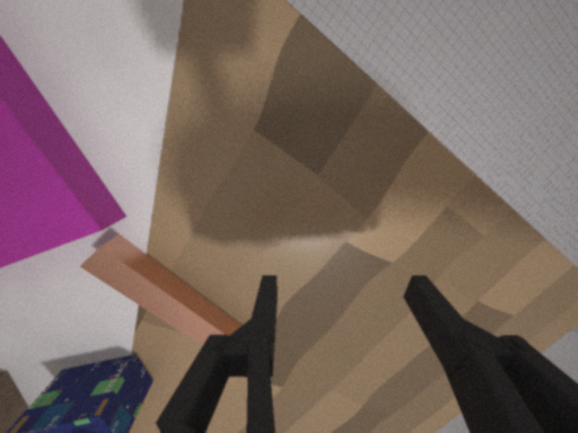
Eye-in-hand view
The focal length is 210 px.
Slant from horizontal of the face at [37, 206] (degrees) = 0°
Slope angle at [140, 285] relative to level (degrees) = 0°
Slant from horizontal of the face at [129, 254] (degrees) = 90°
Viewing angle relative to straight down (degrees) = 21°
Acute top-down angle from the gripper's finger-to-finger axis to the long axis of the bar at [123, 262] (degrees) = 51°
